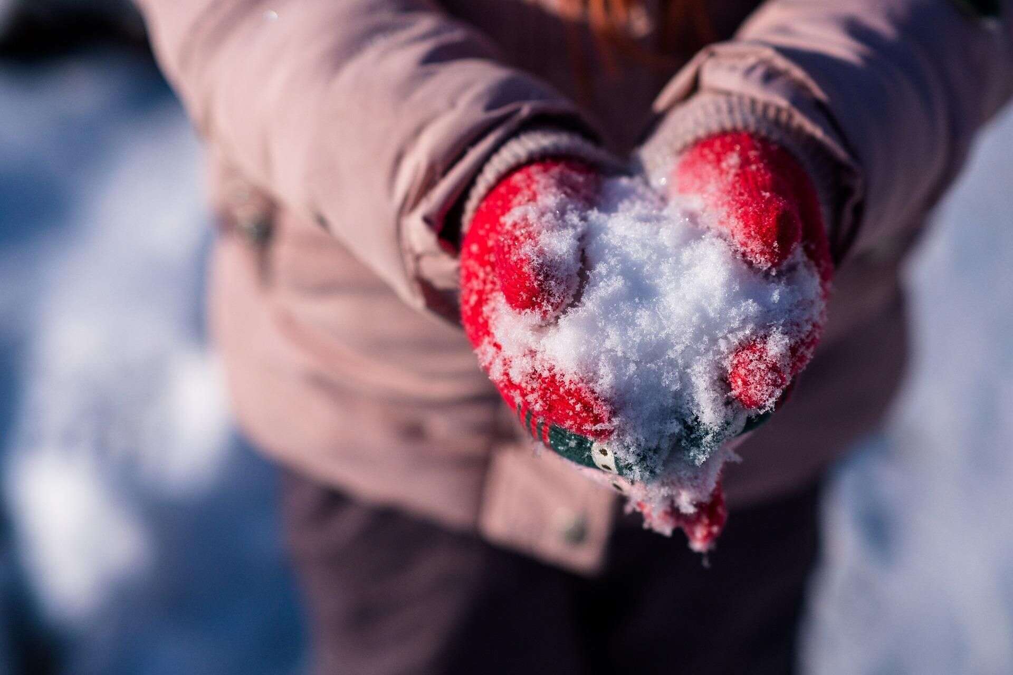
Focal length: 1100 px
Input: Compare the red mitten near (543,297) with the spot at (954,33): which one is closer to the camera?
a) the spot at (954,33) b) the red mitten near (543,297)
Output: b) the red mitten near (543,297)
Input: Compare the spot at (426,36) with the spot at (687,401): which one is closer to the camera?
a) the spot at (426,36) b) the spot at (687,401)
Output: b) the spot at (687,401)
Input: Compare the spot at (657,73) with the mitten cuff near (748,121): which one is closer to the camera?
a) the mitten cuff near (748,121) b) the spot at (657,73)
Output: a) the mitten cuff near (748,121)
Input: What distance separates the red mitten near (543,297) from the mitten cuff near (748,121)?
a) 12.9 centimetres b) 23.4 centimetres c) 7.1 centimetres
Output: a) 12.9 centimetres
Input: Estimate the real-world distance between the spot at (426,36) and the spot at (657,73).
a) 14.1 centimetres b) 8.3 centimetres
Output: a) 14.1 centimetres
